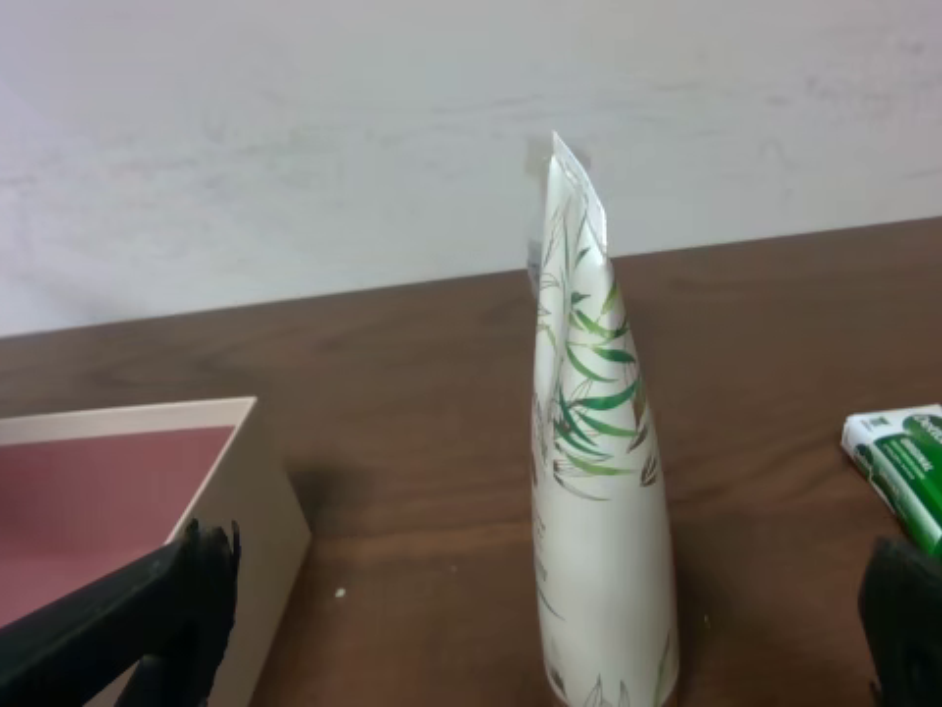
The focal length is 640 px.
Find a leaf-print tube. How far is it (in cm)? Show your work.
Location: (601, 539)
Edge pixels: (532, 426), (650, 418)
Size in the image = √((650 - 532)² + (426 - 418)²) = 118 px
Actual size ≈ 3.2 cm
Distance = focal length · actual size / size in the image = 640 · 3.2 / 118 = 17.4 cm
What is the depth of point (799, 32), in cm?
51.8
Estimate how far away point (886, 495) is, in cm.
31.1
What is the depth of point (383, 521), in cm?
34.4
